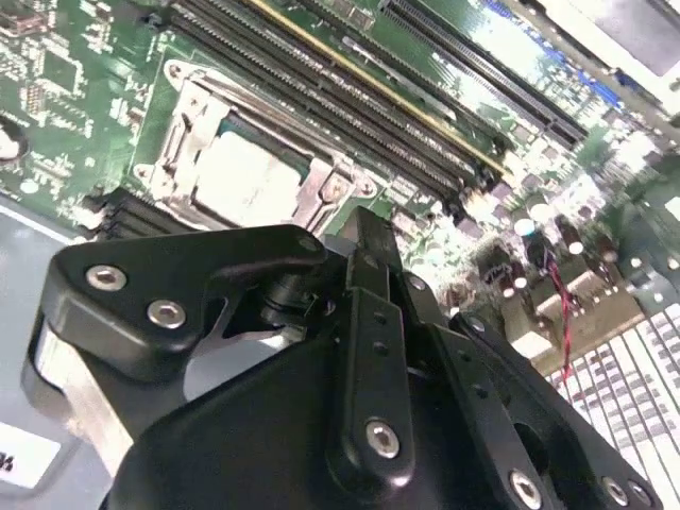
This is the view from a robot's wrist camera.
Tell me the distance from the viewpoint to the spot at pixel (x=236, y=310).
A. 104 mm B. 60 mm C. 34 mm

A.

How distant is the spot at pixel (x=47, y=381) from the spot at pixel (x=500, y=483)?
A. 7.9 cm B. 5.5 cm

A.

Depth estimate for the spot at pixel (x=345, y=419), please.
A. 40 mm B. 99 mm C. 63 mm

C.

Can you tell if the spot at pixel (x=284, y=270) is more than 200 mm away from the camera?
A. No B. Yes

A.

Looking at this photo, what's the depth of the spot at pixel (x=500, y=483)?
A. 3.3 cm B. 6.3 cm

B.

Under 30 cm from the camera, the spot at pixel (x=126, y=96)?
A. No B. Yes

B.

